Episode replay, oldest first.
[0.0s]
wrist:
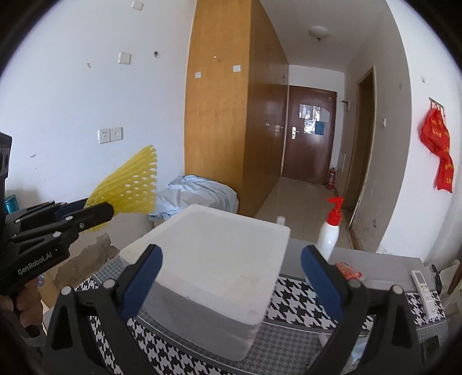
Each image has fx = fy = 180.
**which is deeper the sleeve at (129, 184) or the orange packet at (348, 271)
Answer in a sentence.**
For the sleeve at (129, 184) versus the orange packet at (348, 271), the deeper object is the orange packet.

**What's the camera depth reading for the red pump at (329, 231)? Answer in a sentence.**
Relative to the camera, the red pump at (329, 231) sits at a depth of 0.29 meters.

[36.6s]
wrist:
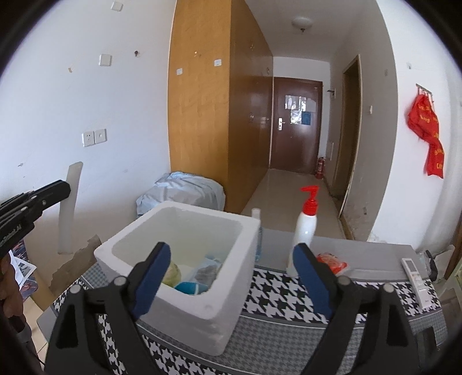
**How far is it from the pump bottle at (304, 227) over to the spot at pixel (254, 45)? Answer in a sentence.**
The pump bottle at (304, 227) and the spot at pixel (254, 45) are 2.28 meters apart.

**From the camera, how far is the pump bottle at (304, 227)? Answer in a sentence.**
The range from the camera to the pump bottle at (304, 227) is 0.30 meters.

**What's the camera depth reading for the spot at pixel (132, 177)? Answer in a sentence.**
From the viewpoint of this photo, the spot at pixel (132, 177) is 1.18 meters away.

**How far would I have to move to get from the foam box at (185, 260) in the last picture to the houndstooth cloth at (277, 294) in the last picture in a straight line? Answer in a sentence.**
The Euclidean distance from the foam box at (185, 260) in the last picture to the houndstooth cloth at (277, 294) in the last picture measures 0.20 meters.

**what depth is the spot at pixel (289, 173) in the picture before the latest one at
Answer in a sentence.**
The z-distance from the camera to the spot at pixel (289, 173) in the picture before the latest one is 3.70 meters.

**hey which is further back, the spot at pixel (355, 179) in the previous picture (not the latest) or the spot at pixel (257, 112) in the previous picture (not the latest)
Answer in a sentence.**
Of the spot at pixel (355, 179) in the previous picture (not the latest) and the spot at pixel (257, 112) in the previous picture (not the latest), the more distant from the viewpoint is the spot at pixel (355, 179) in the previous picture (not the latest).

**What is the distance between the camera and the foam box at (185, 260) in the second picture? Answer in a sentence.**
From the look of it, the foam box at (185, 260) in the second picture is 0.33 meters from the camera.

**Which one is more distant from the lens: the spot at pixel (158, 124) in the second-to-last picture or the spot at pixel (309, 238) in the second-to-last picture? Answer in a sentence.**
Of the two, the spot at pixel (158, 124) in the second-to-last picture and the spot at pixel (309, 238) in the second-to-last picture, the farther is the spot at pixel (309, 238) in the second-to-last picture.

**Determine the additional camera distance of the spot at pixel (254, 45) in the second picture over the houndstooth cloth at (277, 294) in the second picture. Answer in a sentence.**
The depth offset of the spot at pixel (254, 45) in the second picture relative to the houndstooth cloth at (277, 294) in the second picture is 1.25 meters.

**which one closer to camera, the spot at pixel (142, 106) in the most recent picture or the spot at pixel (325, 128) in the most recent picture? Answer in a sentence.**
Of the spot at pixel (142, 106) in the most recent picture and the spot at pixel (325, 128) in the most recent picture, the one in front from the camera's view is the spot at pixel (142, 106) in the most recent picture.

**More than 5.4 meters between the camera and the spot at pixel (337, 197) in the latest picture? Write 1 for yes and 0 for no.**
0

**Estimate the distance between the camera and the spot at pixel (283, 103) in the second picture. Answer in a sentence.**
The distance from the camera to the spot at pixel (283, 103) in the second picture is 3.17 meters.

